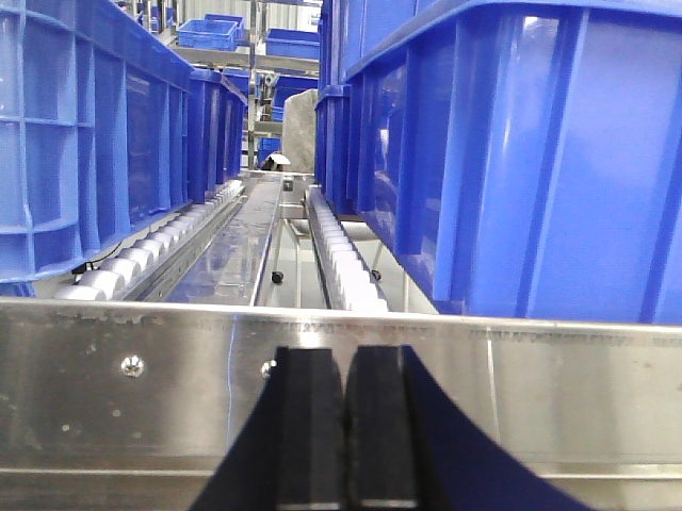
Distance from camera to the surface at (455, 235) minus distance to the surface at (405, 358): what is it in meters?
About 0.164 metres
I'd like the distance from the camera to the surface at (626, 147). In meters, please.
About 0.239 metres
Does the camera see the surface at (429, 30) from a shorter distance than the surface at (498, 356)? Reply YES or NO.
NO
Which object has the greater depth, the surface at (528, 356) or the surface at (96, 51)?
The surface at (96, 51)
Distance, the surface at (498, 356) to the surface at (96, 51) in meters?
About 0.280 metres
